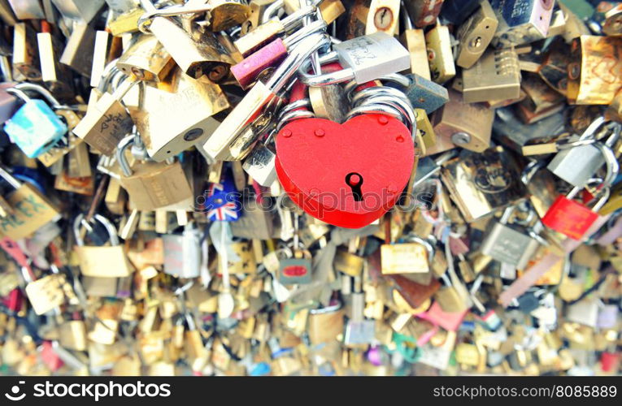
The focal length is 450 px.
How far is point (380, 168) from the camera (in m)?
0.216
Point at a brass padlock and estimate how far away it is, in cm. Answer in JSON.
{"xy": [177, 105], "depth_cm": 25.0}
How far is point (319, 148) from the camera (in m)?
0.218
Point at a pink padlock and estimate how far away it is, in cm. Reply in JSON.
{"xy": [270, 55], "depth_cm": 22.7}
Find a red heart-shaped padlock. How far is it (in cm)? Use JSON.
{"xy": [345, 167], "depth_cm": 21.6}
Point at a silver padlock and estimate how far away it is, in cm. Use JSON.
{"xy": [260, 101], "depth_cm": 22.2}
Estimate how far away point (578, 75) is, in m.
0.307
